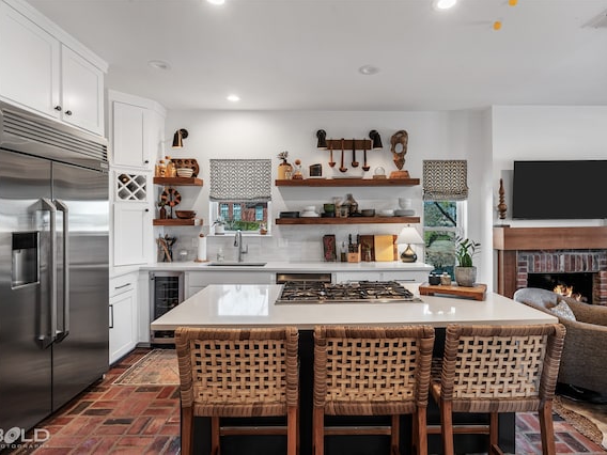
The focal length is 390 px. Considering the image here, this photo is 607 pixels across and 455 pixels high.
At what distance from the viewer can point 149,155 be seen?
4432 millimetres

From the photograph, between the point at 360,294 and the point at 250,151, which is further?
the point at 250,151

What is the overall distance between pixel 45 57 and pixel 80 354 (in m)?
2.09

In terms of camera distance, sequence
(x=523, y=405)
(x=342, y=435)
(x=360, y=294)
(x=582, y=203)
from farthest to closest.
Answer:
(x=582, y=203) → (x=360, y=294) → (x=342, y=435) → (x=523, y=405)

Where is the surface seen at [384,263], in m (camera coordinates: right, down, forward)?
(0.95, 0.42, 4.60)

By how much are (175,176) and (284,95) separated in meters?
1.61

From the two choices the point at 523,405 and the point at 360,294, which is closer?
the point at 523,405

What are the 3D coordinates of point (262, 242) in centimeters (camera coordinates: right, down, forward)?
(-51, 19, 489)

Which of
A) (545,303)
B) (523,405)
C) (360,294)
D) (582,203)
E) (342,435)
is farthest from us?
(582,203)

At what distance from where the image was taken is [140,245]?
14.2 ft

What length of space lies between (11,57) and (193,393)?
2.23m

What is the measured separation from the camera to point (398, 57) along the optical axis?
316 cm

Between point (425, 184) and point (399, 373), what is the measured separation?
3.56 meters

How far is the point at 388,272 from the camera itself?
4145mm

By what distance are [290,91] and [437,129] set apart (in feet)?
6.52

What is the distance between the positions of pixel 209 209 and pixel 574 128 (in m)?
4.51

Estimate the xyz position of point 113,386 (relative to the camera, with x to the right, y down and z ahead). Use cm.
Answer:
(-155, 130, 328)

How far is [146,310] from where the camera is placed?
13.9 feet

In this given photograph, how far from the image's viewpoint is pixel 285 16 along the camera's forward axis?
8.40ft

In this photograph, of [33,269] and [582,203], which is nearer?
[33,269]

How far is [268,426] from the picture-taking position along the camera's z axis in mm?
2075

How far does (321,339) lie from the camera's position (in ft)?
5.31

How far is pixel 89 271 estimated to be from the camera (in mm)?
3048
